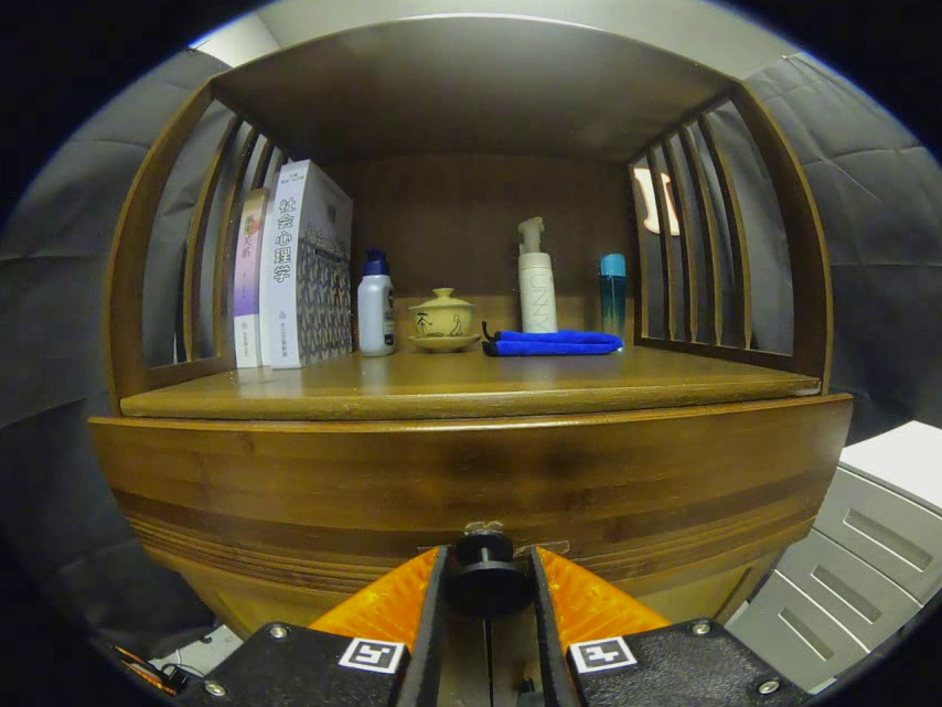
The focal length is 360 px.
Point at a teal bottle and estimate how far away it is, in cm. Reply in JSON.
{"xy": [611, 291], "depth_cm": 42.3}
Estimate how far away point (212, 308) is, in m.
0.28
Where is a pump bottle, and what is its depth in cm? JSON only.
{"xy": [535, 280], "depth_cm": 42.2}
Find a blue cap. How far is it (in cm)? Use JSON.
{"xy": [376, 264], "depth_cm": 36.9}
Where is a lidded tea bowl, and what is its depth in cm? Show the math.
Location: (442, 320)
Edge pixels: (411, 320), (473, 320)
Size in the image = 473 - 411 = 62 px
Real size: about 7.0 cm
Distance from the camera = focal length * real size / size in the image = 360 * 7.0 / 62 = 40.6 cm
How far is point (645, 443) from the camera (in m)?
0.17
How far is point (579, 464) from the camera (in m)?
0.17
